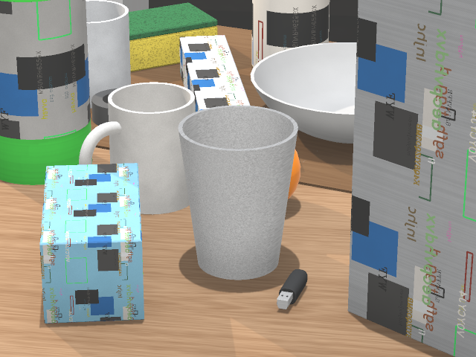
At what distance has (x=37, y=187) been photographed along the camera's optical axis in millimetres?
1238

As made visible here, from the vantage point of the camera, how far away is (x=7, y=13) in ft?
3.886

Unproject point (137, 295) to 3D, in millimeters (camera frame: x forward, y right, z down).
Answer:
(1032, -68, 79)

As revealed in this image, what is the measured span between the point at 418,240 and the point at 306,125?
31.5 cm

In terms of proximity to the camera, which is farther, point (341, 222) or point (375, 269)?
point (341, 222)

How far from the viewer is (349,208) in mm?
1202

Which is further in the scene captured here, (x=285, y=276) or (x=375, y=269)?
(x=285, y=276)

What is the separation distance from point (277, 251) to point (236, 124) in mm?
98

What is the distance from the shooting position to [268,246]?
1.088 metres

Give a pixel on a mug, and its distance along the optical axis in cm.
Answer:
(147, 140), 116.7 cm

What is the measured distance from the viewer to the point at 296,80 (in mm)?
1392

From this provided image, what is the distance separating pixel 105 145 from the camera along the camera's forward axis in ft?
4.305

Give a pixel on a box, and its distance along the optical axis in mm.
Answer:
(91,244), 1013 mm

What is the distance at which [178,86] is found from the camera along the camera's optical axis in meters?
1.210

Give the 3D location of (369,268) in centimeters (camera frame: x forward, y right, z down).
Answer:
(102.4, 8.8, 6.1)

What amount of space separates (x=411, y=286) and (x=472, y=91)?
15.1 centimetres

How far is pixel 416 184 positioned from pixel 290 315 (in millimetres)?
139

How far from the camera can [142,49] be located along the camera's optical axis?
57.98 inches

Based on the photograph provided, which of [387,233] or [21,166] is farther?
[21,166]
